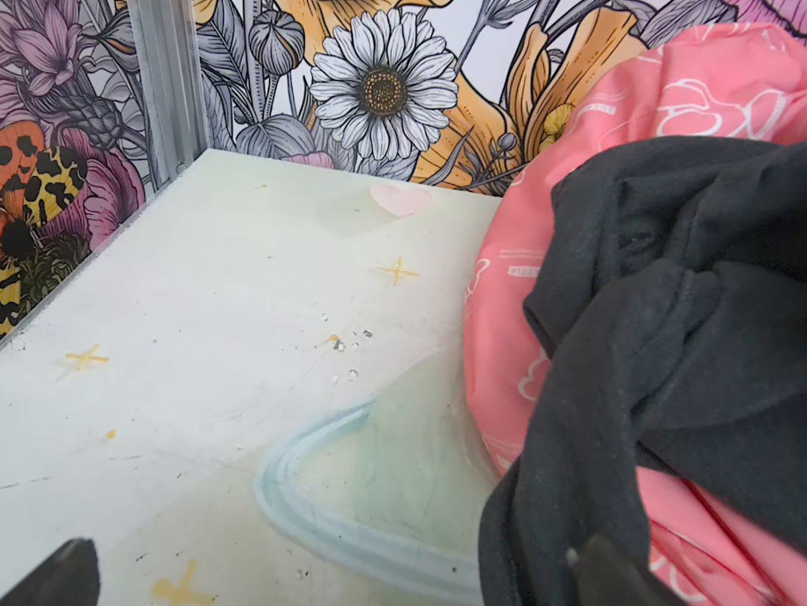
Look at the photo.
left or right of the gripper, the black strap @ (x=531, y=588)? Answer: right
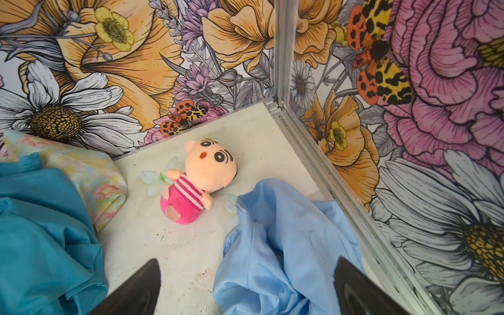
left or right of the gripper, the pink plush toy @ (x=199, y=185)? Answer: left
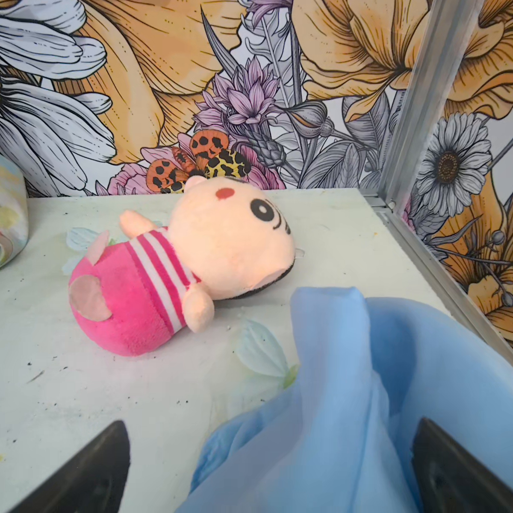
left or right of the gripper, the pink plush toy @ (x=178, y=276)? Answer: left
